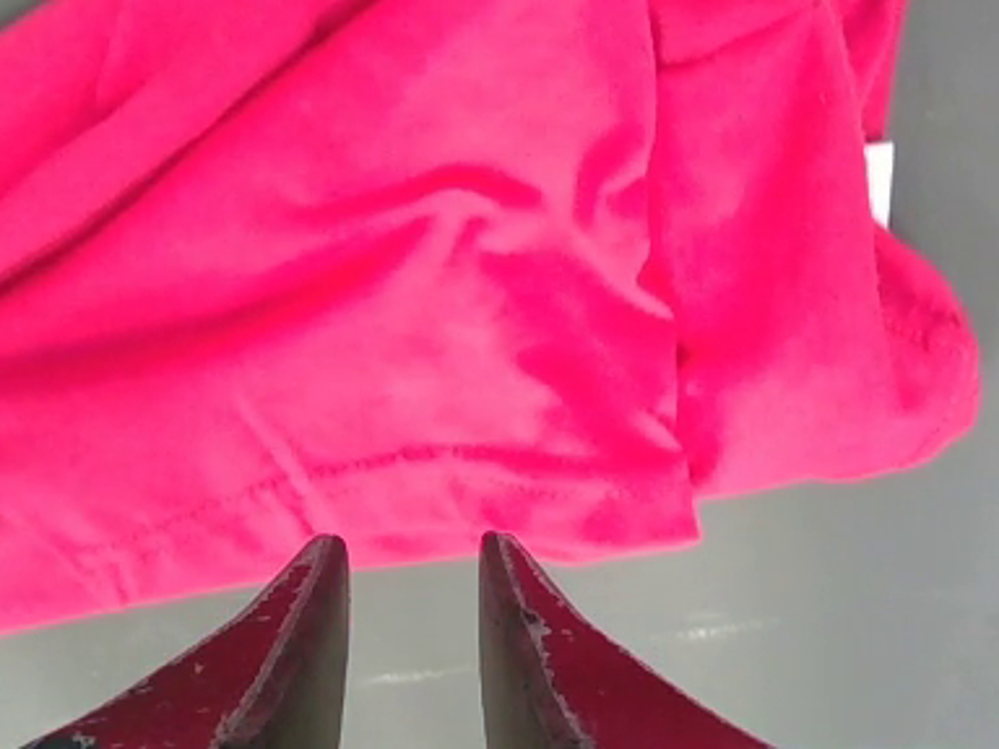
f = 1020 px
How far across, left or right, is the bright pink-red t-shirt seen at [388, 250] from the jaws? Answer in meters.
0.006 metres to the left
Is the bright pink-red t-shirt seen at [388, 250] beyond where the jaws end up after a 0.034 metres advance along their pointing direction? Reply YES or NO.
YES
